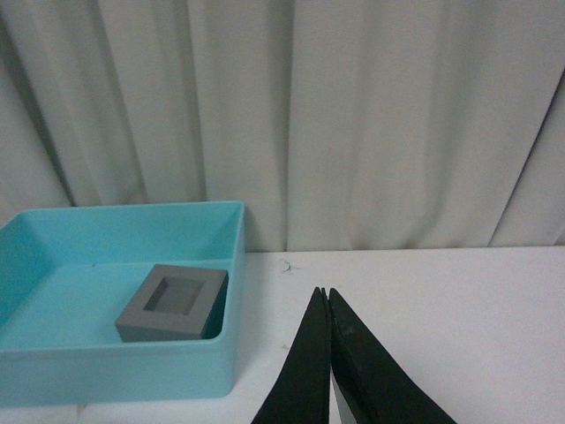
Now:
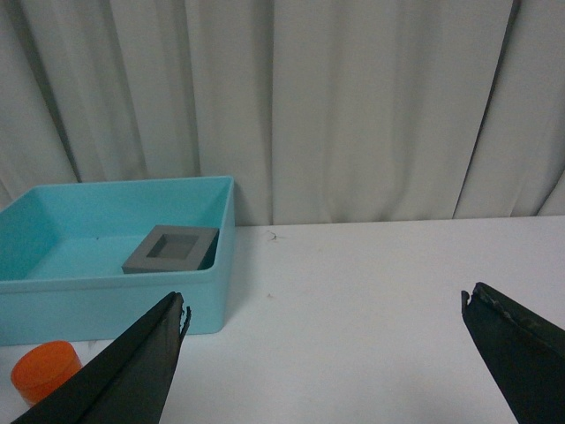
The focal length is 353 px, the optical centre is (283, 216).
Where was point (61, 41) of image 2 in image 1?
[43, 51]
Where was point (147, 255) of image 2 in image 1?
[144, 308]
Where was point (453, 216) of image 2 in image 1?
[489, 244]
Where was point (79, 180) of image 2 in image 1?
[72, 200]
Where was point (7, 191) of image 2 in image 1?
out of view
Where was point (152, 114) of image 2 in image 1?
[150, 133]
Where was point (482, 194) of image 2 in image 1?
[525, 221]
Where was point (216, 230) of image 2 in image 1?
[225, 273]
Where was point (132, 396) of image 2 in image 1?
on the gripper
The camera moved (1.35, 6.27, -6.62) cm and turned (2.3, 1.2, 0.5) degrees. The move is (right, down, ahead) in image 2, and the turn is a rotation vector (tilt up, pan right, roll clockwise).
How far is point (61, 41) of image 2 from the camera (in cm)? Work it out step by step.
Match in image 1: (43, 51)
Lens distortion: small
With the camera's turn undone = (43, 51) rotated by (-2.3, -1.2, -0.5) degrees = (35, 68)
Shift in y = 68 − 41 = 27 px
Pixels from centre = 68 − 216 = -148 px
Depth = (focal length × move down − pixels from centre × move ahead) ÷ shift = (353 × 6.27 − (-148) × (-6.62)) ÷ 27 = (2213.31 − 979.76) ÷ 27 = 1233.55 ÷ 27 = 45.7 cm
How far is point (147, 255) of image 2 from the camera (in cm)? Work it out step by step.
Match in image 1: (144, 308)
Lens distortion: small
With the camera's turn undone = (144, 308) rotated by (-2.3, -1.2, -0.5) degrees = (135, 325)
Shift in y = 325 − 255 = 70 px
Pixels from centre = 325 − 216 = 109 px
Depth = (focal length × move down − pixels from centre × move ahead) ÷ shift = (353 × 6.27 − 109 × (-6.62)) ÷ 70 = (2213.31 − (-721.58)) ÷ 70 = 2934.89 ÷ 70 = 41.9 cm
